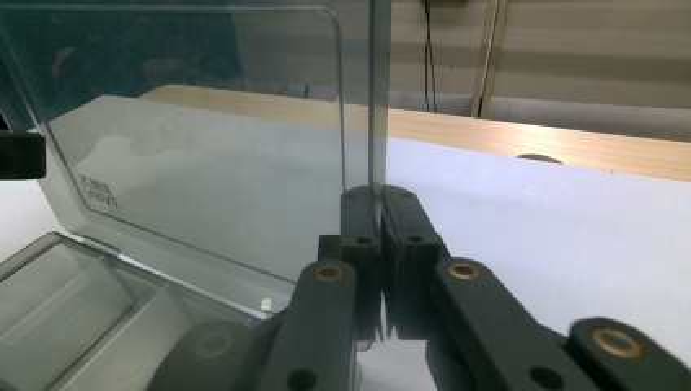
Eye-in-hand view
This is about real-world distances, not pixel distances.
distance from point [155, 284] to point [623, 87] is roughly 154.2 cm
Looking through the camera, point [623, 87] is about 121.6 cm away.
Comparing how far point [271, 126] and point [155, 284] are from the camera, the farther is point [155, 284].
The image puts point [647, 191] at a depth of 25.3 cm.
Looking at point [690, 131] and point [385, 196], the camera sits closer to point [385, 196].
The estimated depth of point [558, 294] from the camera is 19.5 cm.
